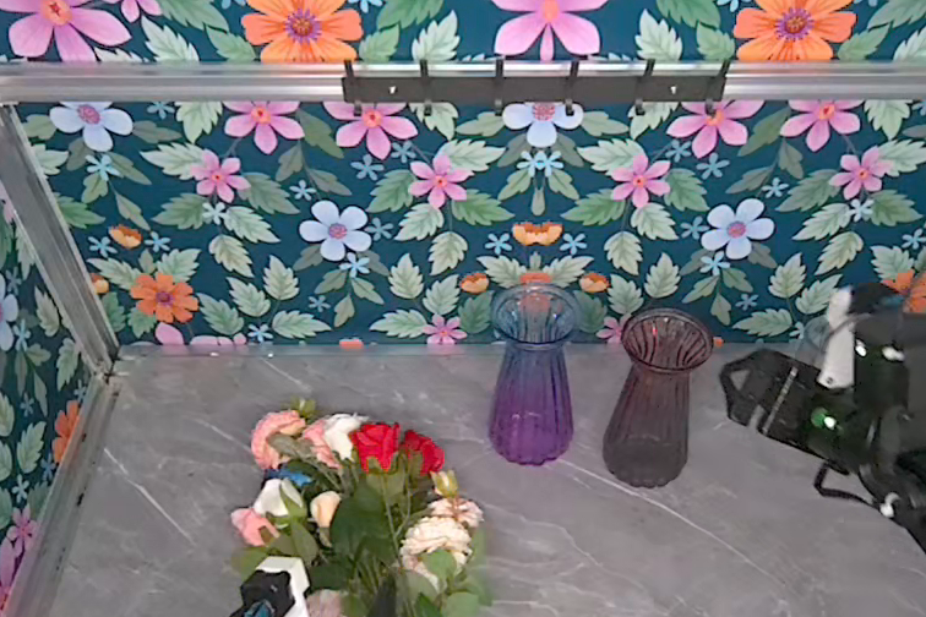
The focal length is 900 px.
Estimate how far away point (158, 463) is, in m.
1.107
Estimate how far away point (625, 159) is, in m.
1.043
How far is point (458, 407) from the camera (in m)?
1.165
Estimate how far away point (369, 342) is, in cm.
125.4
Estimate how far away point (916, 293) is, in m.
1.188
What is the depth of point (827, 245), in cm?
113.5
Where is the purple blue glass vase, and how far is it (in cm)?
(530, 391), 99.8 cm
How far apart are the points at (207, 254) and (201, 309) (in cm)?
10.0
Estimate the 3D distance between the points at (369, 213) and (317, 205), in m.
0.062
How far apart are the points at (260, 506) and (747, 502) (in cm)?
57.0
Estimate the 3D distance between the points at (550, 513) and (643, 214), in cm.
38.2
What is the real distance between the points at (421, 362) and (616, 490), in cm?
32.3
